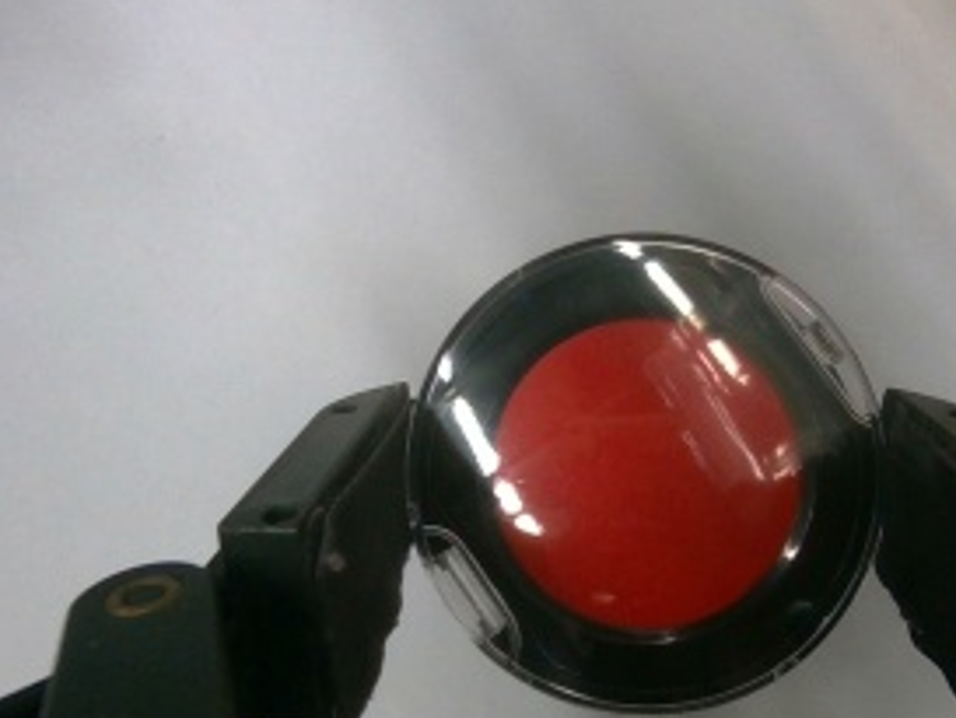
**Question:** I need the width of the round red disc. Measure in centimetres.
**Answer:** 3.3

